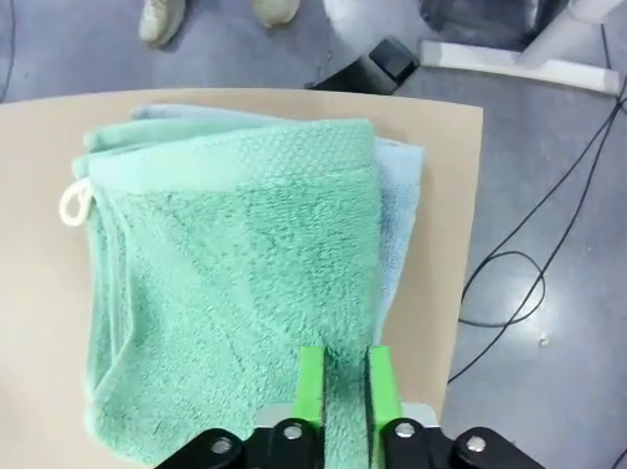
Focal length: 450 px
Between the green towel near (234, 285) and the pale blue towel near (400, 215), how much farther out is the latter?
Answer: Around 4 cm deeper.
Between the surface at (544, 68) and the surface at (240, 15), how much farther out is the latter?
Answer: Around 15 cm deeper.
Between the surface at (0, 446) and the surface at (509, 211), how much farther out is the latter?
Answer: Around 70 cm deeper.
Between the surface at (20, 395) and the surface at (596, 65), how much farther out is the latter?
Answer: Around 62 cm deeper.
So how far away from us is the surface at (447, 341) in this picture?
Answer: The surface at (447, 341) sits about 24 cm away.
